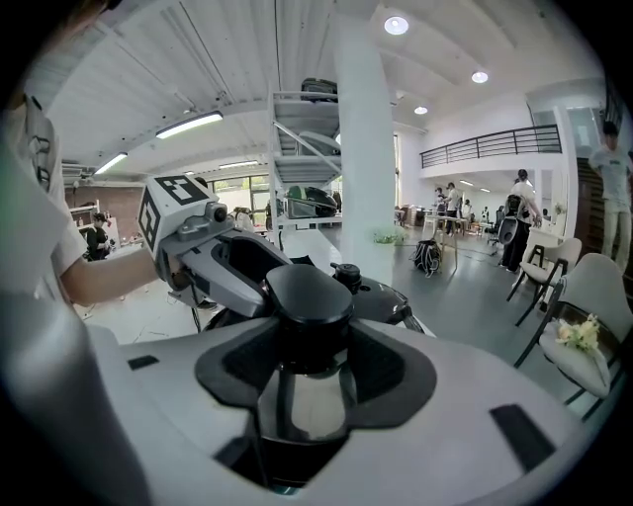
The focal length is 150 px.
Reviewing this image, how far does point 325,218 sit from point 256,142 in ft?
12.925

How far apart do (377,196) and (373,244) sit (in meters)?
0.411

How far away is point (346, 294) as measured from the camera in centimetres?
10.7

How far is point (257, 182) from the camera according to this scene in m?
4.809

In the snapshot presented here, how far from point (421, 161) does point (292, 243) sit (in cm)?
688.7

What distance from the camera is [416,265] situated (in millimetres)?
1896

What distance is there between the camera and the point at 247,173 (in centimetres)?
468.7

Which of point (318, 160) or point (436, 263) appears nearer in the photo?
point (318, 160)

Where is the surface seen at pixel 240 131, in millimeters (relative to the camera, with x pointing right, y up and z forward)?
(-1711, 2669, 2748)

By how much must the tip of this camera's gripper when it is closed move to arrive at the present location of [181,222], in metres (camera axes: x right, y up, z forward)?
(-0.130, 0.078, 0.016)

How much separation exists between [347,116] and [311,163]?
0.433 meters

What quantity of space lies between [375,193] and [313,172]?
82.1 cm

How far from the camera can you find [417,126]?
4422mm

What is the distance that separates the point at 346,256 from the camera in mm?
913

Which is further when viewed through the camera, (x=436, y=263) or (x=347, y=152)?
(x=436, y=263)

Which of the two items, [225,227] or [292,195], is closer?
[225,227]

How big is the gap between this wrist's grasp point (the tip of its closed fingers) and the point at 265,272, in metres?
0.104

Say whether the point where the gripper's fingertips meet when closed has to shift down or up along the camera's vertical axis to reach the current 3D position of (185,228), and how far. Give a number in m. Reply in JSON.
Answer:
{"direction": "up", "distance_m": 0.072}

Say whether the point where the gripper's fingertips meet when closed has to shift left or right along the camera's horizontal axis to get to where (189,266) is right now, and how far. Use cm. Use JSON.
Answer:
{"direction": "left", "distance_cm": 10.3}

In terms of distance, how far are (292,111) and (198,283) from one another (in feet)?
4.285

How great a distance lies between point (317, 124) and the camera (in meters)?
1.103

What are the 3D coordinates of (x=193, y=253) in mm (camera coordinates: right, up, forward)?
(-114, -6, 119)

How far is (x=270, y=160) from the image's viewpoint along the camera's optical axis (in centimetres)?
84.2

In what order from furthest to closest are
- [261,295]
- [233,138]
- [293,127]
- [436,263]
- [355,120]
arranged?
[233,138] → [436,263] → [293,127] → [355,120] → [261,295]

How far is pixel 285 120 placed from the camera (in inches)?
39.64

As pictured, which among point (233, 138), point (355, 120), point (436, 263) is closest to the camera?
point (355, 120)

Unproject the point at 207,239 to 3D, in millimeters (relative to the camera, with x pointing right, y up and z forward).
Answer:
(-115, 8, 140)
